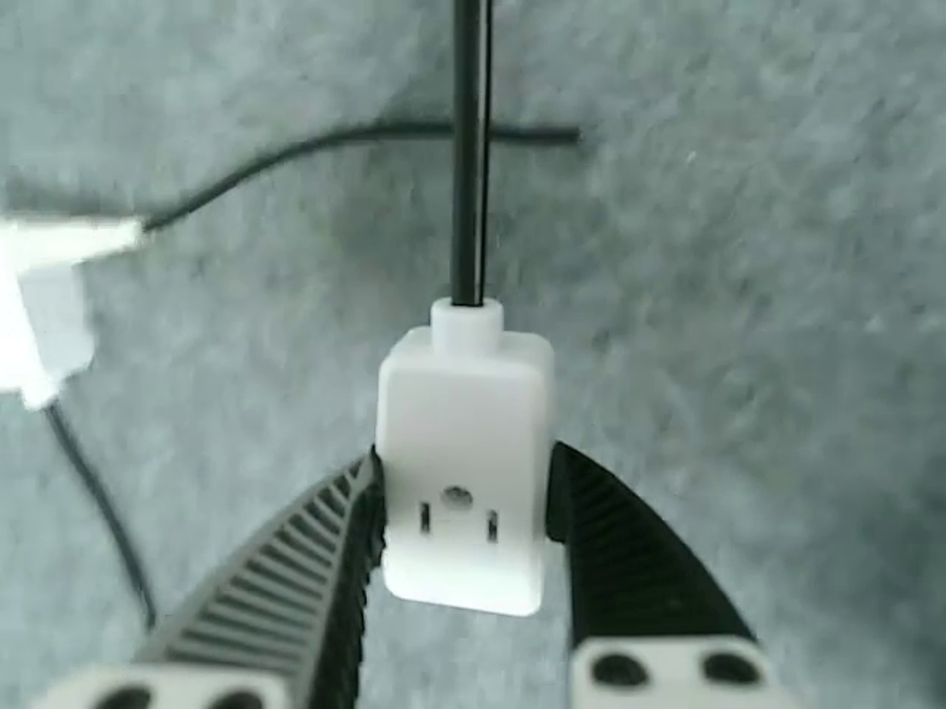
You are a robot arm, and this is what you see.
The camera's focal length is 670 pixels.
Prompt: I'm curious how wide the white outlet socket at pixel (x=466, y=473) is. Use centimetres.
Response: Approximately 3.1 centimetres.

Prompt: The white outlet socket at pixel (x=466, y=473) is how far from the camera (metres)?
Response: Approximately 0.120 metres.

